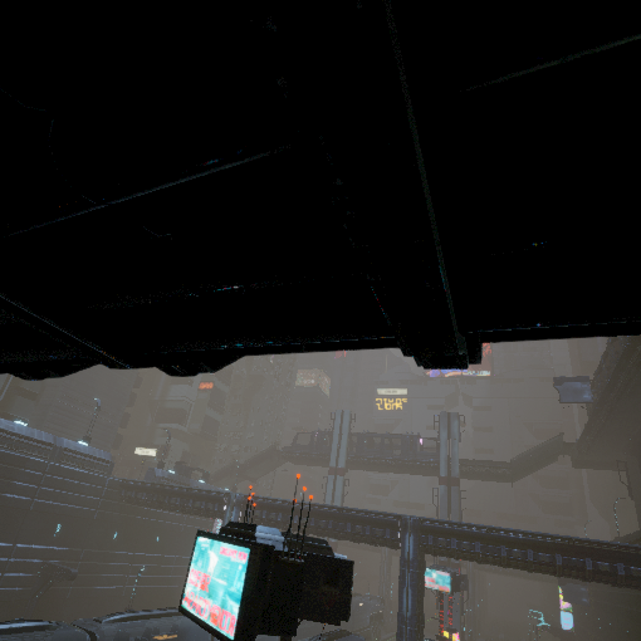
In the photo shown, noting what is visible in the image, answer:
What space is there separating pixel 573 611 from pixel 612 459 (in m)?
21.6

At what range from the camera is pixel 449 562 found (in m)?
42.8

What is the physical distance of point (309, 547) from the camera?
9312 mm

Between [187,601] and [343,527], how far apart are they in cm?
2159

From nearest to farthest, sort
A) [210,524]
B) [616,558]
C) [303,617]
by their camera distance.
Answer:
[303,617]
[616,558]
[210,524]

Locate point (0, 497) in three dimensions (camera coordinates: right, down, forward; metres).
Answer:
(-22.91, 12.70, 26.03)

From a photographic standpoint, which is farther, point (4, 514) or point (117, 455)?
point (117, 455)

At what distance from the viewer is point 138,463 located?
223 ft

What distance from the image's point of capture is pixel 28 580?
26931mm

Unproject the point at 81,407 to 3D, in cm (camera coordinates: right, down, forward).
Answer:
(-2795, 1035, 4388)

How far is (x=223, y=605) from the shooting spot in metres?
6.41

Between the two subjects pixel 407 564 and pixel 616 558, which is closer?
pixel 616 558

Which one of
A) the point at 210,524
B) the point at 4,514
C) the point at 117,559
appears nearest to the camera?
the point at 4,514

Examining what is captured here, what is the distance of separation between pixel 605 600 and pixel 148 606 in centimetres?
4157

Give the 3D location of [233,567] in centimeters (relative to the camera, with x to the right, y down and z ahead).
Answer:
(-156, 438, 664)

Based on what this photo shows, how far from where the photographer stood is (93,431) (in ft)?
148

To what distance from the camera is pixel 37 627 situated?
13.2m

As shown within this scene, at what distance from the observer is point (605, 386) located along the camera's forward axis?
3267cm

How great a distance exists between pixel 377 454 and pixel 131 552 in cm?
3124

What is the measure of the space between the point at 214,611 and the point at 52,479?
31.2 metres

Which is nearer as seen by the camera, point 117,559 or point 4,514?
point 4,514

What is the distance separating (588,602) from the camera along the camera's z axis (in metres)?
38.6

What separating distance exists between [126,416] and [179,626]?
37349 millimetres
